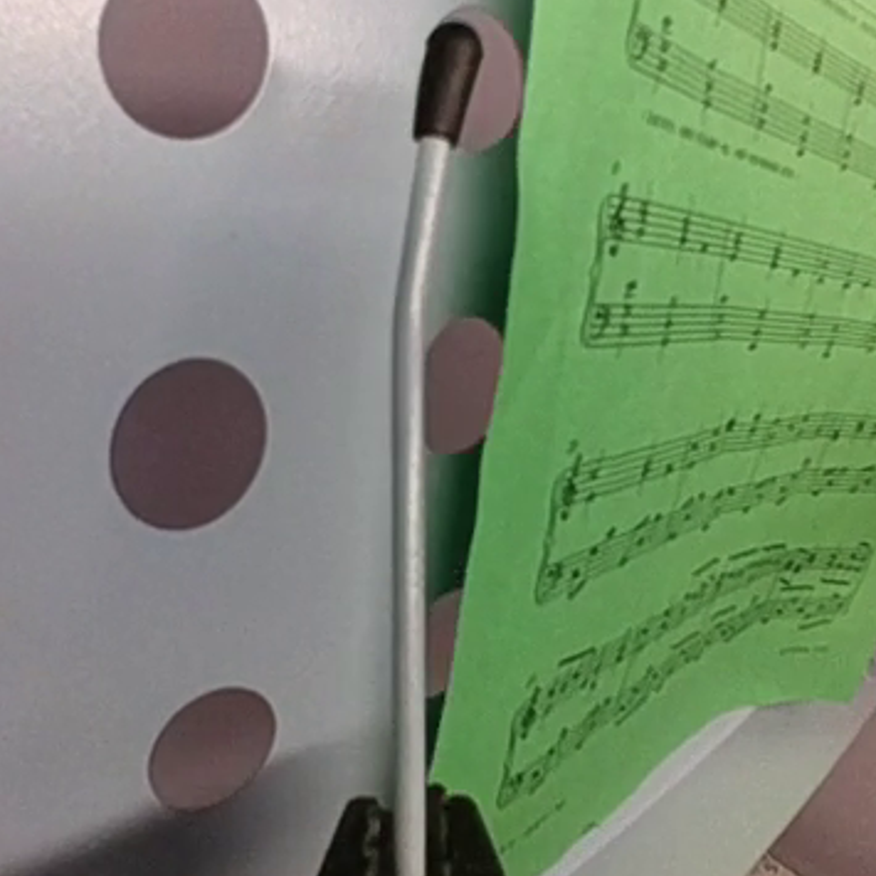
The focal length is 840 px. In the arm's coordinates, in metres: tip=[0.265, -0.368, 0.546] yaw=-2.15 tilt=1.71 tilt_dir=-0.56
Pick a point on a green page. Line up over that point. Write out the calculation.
Green page: at (818, 43)
Going straight down, the gripper lands at: (410, 829)
Gap right in the picture ~ 0.068 m
Gap up in the picture ~ 0.085 m
Picture right, in the arm's axes = (cos(yaw), sin(yaw)) = (cos(-2.15), sin(-2.15)) = (-0.547, -0.837)
Picture up, in the arm's axes = (-sin(yaw), cos(yaw)) = (0.837, -0.547)
Move = gap right * picture right + gap up * picture up = 0.068 * (-0.547, -0.837) + 0.085 * (0.837, -0.547) = (0.034, -0.103) m
New position = tip + move = (0.265, -0.368) + (0.034, -0.103) = (0.299, -0.471) m
Length of the move = sqrt(0.034**2 + (-0.103)**2) = 0.108 m
Lined up to begin with (within 0.02 m)? 0.108 >= 0.02, so no
